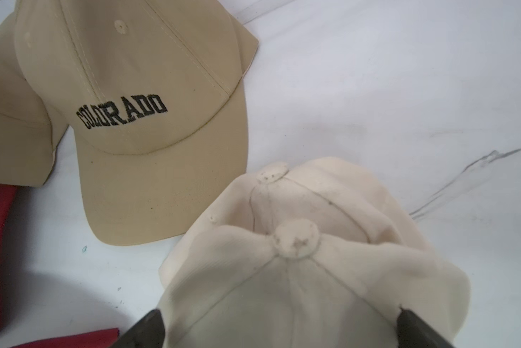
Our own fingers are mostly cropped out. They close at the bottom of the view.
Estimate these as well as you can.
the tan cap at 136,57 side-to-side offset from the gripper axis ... 10.5 cm left
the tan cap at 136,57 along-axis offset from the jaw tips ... 13.1 cm
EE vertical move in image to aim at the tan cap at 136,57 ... up
